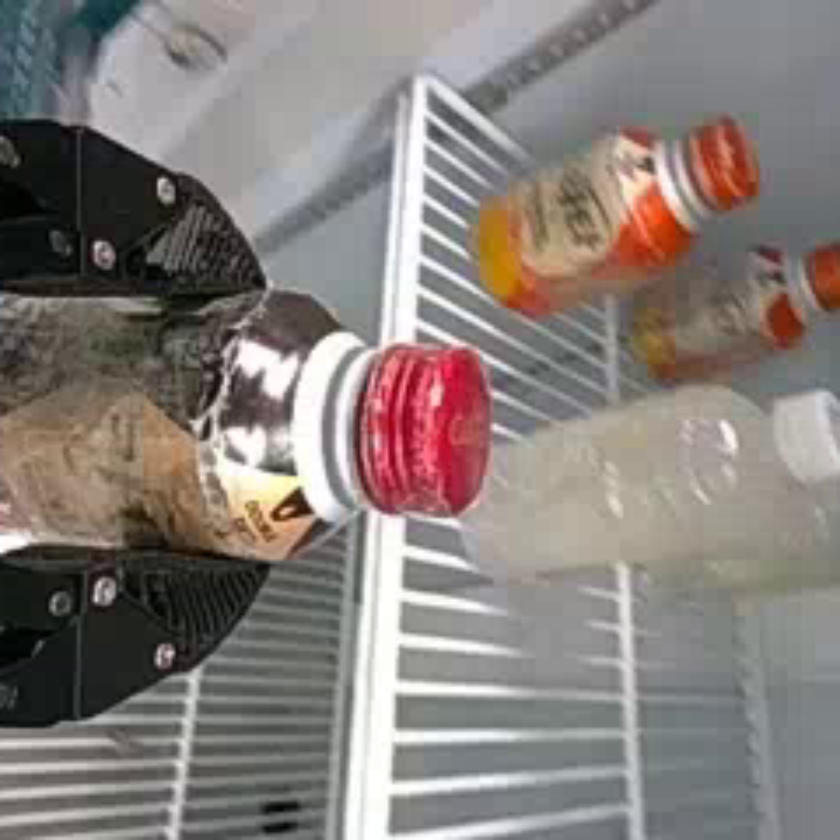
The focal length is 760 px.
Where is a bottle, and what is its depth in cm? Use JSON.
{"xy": [201, 428], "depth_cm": 15.3}
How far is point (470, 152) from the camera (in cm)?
40.6
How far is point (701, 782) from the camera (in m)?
0.457
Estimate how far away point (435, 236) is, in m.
0.369
